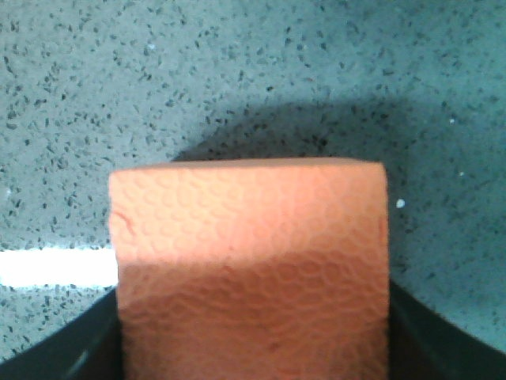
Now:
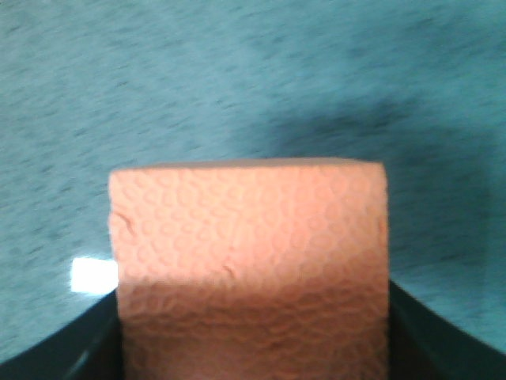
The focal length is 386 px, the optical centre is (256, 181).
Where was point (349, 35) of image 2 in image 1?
out of view
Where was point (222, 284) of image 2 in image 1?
moved
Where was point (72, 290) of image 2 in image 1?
out of view
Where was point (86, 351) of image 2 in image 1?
on the gripper
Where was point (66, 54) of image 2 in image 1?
out of view
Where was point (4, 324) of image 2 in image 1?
out of view
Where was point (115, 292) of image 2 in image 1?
on the gripper
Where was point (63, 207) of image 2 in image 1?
out of view
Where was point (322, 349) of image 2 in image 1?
moved
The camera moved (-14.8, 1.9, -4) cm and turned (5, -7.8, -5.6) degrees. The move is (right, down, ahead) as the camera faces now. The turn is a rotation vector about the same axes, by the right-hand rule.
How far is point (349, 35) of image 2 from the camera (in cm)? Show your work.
Match in image 1: out of view, so can't triangulate
Estimated depth ≈ 18.9 cm
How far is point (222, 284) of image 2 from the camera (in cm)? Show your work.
Match in image 1: it moved, so can't triangulate
Estimated depth ≈ 7.5 cm
